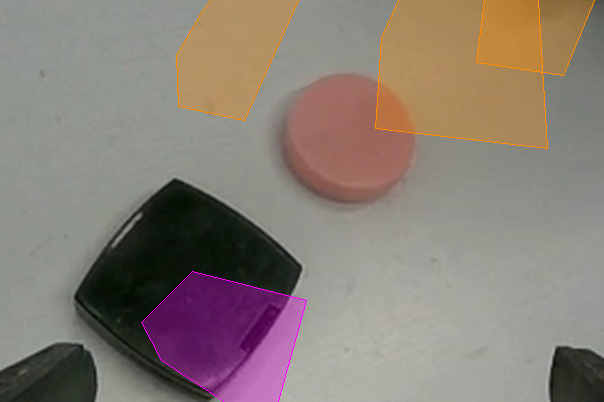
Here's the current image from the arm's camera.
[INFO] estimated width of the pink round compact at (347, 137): 2 inches
